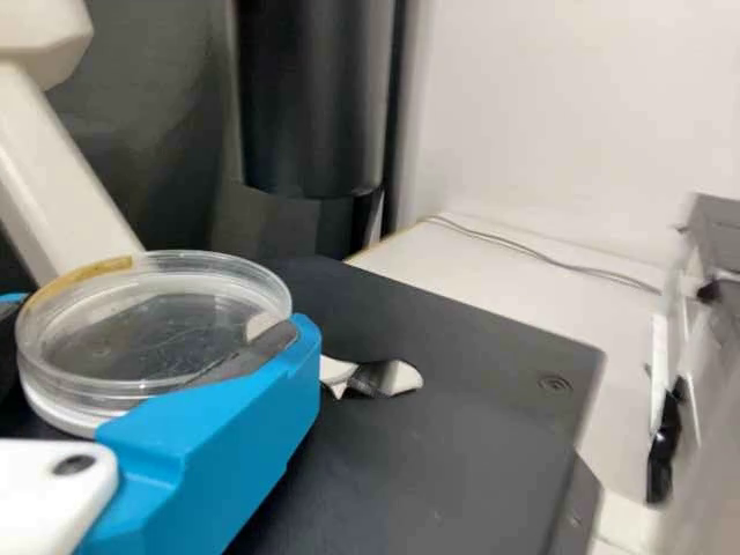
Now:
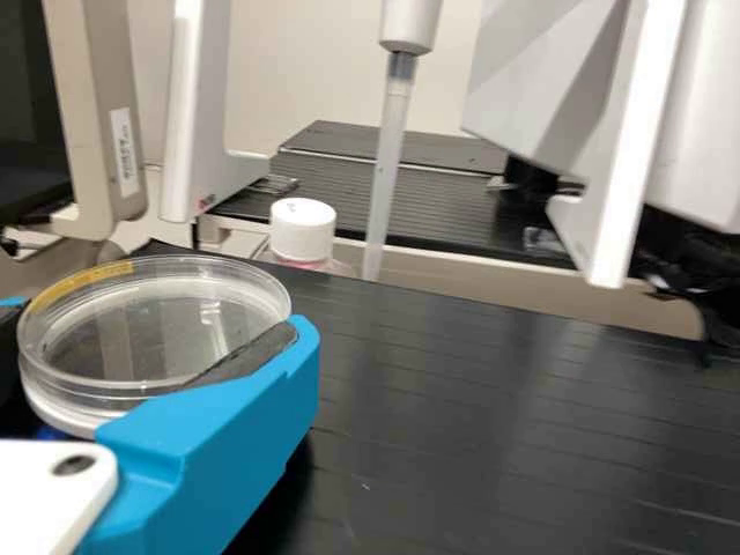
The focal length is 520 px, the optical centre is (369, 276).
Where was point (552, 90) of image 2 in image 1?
out of view
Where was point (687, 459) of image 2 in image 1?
out of view
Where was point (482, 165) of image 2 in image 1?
out of view
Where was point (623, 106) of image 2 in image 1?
out of view
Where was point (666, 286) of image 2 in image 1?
out of view
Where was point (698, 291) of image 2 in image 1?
out of view
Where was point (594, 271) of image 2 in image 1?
out of view
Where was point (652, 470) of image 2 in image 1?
out of view
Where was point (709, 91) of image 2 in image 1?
out of view
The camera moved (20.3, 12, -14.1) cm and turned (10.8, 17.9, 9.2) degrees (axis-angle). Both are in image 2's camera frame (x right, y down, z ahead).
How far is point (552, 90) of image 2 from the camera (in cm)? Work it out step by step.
In image 1: out of view, so can't triangulate
Estimated depth ≈ 42.6 cm
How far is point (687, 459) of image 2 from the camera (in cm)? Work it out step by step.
In image 1: out of view, so can't triangulate
Estimated depth ≈ 19.2 cm
